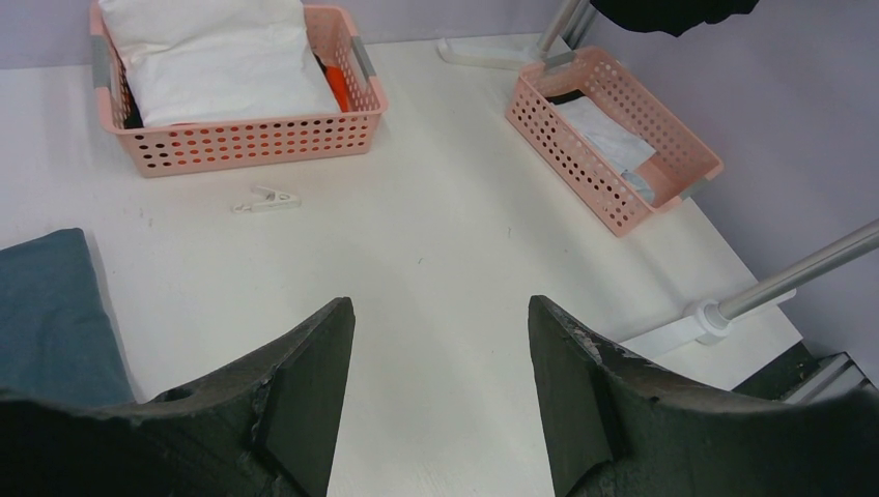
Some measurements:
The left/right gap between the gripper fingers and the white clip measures 0.191 m to the left.
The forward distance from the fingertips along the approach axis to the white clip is 0.298 m.
